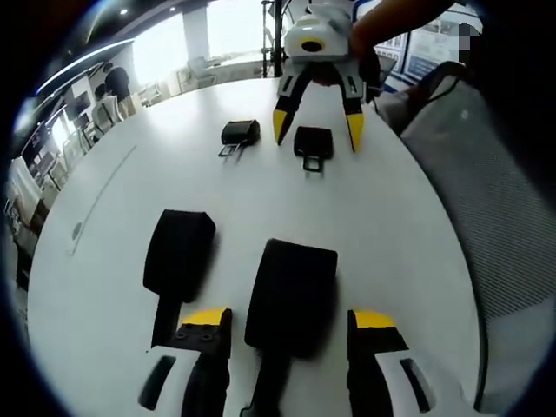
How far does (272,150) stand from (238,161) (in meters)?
0.05

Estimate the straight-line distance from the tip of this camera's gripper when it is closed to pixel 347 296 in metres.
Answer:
0.04

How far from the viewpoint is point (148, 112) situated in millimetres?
444

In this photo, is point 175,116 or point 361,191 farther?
point 175,116

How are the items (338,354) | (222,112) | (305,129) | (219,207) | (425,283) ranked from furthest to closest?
(222,112)
(305,129)
(219,207)
(425,283)
(338,354)

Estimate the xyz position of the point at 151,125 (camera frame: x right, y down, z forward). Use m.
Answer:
(-0.359, -0.258, 0.340)

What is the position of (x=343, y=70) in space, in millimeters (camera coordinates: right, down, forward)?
(75, -200, 173)

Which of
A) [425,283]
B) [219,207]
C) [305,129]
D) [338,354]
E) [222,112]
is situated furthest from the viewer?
[222,112]

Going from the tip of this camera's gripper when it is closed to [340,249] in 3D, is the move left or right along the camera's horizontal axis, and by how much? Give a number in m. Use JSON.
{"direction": "right", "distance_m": 0.042}

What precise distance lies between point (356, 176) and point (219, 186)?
15.6 centimetres

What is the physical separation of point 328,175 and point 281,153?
6.9 centimetres

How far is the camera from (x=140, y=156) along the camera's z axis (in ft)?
0.82

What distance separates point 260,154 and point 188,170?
0.10 m

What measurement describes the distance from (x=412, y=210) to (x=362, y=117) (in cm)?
13.0

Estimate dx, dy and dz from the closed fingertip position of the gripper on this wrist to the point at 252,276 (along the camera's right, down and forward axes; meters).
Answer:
(-0.030, -0.017, 0.020)

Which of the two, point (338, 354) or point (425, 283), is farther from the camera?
point (425, 283)

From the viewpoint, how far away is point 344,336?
0.11 metres

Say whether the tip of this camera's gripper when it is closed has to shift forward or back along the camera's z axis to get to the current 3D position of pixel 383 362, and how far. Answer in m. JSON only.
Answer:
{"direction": "back", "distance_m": 0.069}

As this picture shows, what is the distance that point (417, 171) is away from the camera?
21.3 cm

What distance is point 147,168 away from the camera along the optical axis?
8.74 inches

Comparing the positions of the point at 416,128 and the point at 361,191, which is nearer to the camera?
the point at 361,191

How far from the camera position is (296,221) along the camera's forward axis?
0.539ft

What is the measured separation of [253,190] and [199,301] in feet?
0.39

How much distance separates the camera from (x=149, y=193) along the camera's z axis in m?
0.19

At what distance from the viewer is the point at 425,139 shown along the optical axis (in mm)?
222

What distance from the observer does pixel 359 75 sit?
168 mm

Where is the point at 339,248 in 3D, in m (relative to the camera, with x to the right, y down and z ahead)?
(0.044, 0.022, 0.148)
